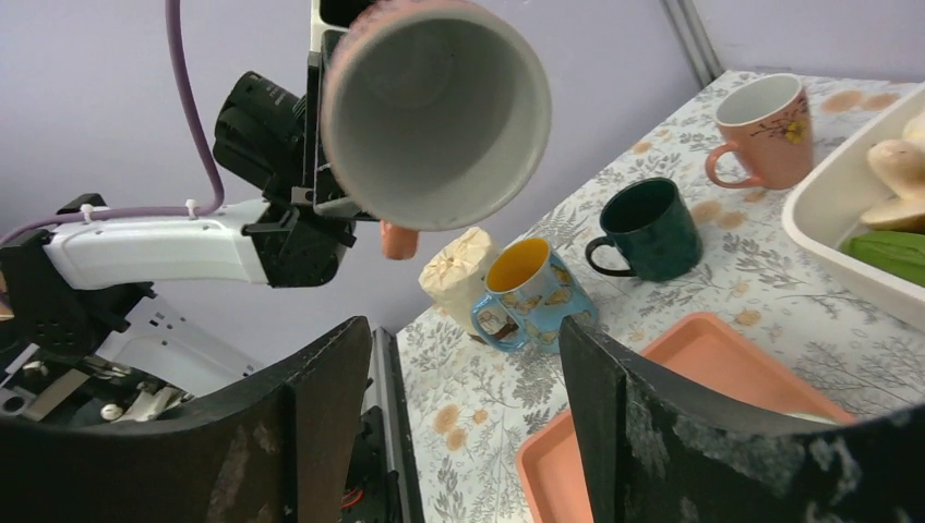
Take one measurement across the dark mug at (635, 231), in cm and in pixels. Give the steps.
Real size ≈ 10.8 cm
Opposite edges: (617, 194), (660, 280)
Apparent size = sqrt((660 - 617)^2 + (280 - 194)^2) = 96 px
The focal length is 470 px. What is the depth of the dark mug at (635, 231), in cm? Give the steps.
Distance = focal length * real size / apparent size = 470 * 10.8 / 96 = 52.9 cm
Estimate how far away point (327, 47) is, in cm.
24.7
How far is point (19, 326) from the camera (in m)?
0.406
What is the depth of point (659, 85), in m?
0.798
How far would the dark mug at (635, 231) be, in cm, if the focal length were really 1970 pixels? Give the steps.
Distance = focal length * real size / apparent size = 1970 * 10.8 / 96 = 221.6 cm
